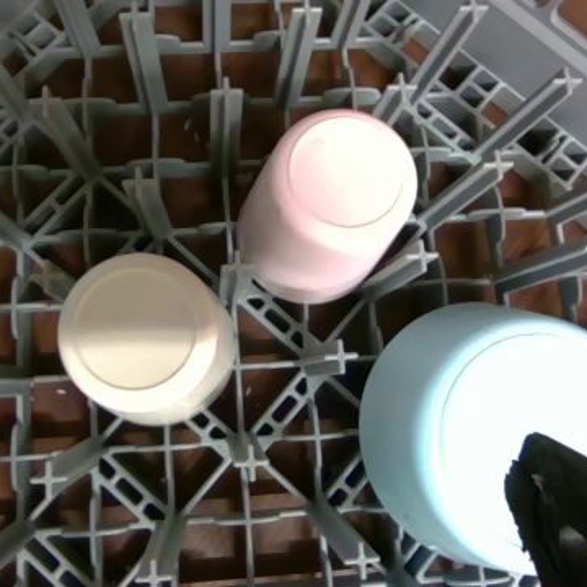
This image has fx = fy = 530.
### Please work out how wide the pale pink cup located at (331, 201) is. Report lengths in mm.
That'd be about 57 millimetres.

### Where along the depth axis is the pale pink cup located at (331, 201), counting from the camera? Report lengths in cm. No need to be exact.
Roughly 20 centimetres.

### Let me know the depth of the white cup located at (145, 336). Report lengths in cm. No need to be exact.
Its depth is about 19 centimetres.

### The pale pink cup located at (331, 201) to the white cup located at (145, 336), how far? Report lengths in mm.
Roughly 86 millimetres in a straight line.

